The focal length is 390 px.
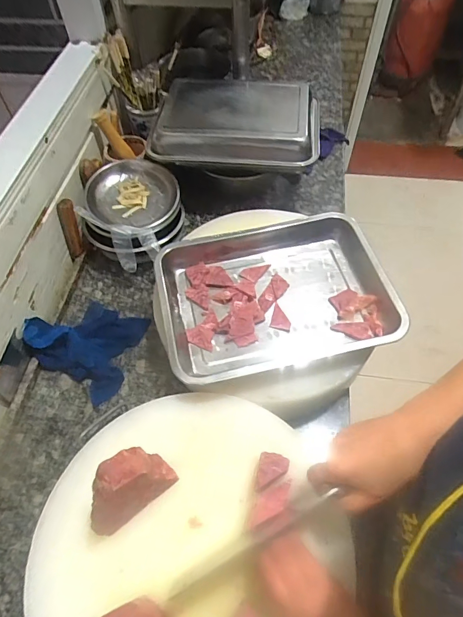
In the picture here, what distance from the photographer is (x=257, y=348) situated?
1.945 feet

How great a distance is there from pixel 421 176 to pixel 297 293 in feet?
6.57

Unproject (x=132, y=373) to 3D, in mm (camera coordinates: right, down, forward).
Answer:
(-171, 113, 682)

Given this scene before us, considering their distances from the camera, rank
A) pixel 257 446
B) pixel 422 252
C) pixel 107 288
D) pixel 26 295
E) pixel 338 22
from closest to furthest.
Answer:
pixel 257 446, pixel 26 295, pixel 107 288, pixel 338 22, pixel 422 252

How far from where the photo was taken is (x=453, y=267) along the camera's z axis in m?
1.83

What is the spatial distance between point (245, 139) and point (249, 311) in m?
0.37

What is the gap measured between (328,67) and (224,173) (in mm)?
705

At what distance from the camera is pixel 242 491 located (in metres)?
0.49

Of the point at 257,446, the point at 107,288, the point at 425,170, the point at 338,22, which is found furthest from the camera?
the point at 425,170

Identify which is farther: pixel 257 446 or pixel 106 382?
pixel 106 382

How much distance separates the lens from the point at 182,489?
492 mm

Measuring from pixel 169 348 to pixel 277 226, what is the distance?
0.28 m

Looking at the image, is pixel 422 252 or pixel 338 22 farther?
pixel 422 252

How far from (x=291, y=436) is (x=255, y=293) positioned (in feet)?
0.74

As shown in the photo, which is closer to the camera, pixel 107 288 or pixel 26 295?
pixel 26 295

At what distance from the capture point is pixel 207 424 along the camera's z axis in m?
0.54

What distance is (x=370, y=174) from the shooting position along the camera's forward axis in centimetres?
219.6

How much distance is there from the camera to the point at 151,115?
2.950 feet

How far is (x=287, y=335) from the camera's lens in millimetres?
604

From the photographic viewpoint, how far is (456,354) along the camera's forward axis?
58.60 inches

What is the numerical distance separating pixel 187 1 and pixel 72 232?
0.52 meters

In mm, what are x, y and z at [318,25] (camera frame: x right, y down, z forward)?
(306, -1002, 1395)

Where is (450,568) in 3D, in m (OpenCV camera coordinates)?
(0.121, 0.144, 0.219)
